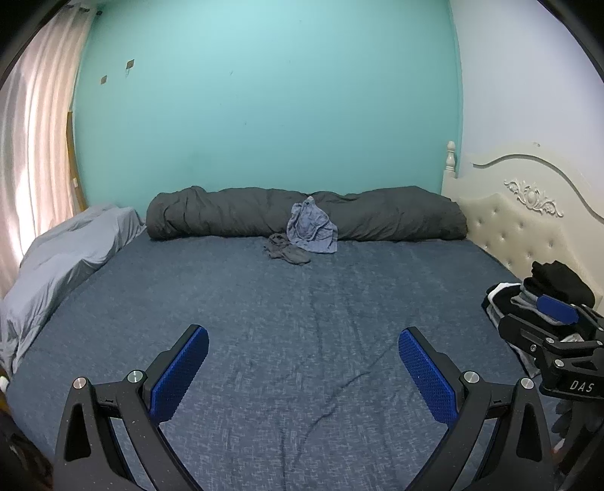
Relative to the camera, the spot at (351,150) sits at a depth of 48 inches.
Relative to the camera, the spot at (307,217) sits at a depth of 43 inches.
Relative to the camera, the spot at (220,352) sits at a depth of 20 inches.
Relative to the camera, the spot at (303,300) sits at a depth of 29 inches.
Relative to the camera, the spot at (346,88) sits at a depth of 41 inches.
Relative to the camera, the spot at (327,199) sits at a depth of 47 inches.
